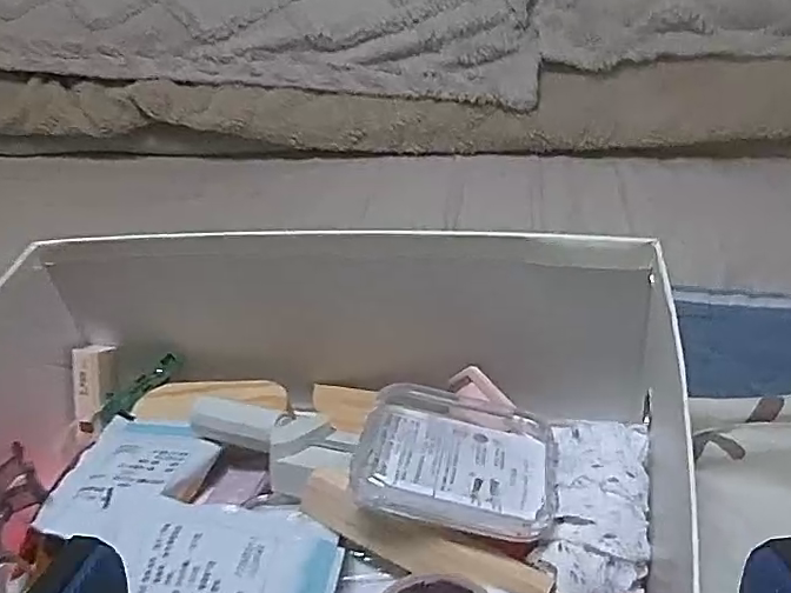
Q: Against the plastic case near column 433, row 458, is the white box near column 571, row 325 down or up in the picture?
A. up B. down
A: A
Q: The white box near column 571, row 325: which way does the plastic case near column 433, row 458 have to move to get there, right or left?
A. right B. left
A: A
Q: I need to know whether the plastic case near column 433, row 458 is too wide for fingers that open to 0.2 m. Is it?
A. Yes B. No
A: B
